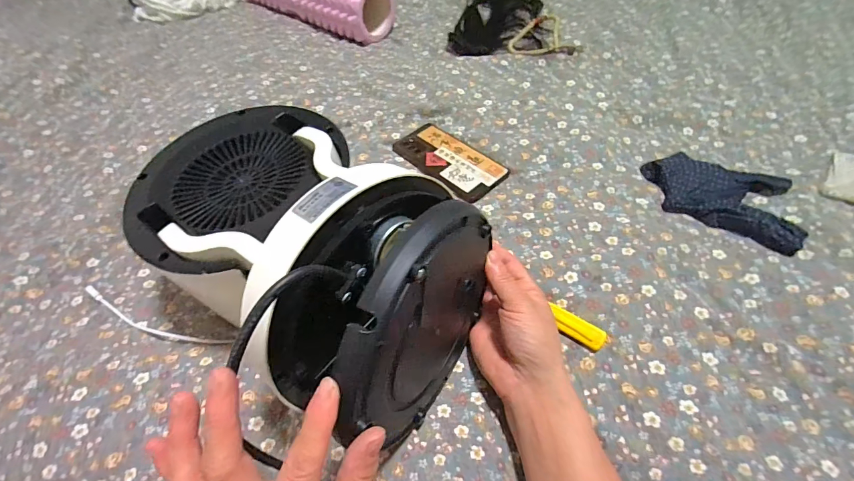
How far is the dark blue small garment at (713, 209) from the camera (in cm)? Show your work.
Opposite edges: (640, 171), (807, 233)
Real span ~ 20.3 cm
Span in pixels = sqrt((807 - 640)**2 + (233 - 171)**2) = 178 px
Focal length ~ 380 px
Depth = focal length * real span / span in pixels = 380 * 20.3 / 178 = 43.3 cm
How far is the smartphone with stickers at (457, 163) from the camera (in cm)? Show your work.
Opposite edges: (405, 136), (493, 188)
Real span ~ 14.3 cm
Span in pixels = sqrt((493 - 405)**2 + (188 - 136)**2) = 102 px
Depth = focal length * real span / span in pixels = 380 * 14.3 / 102 = 53.3 cm
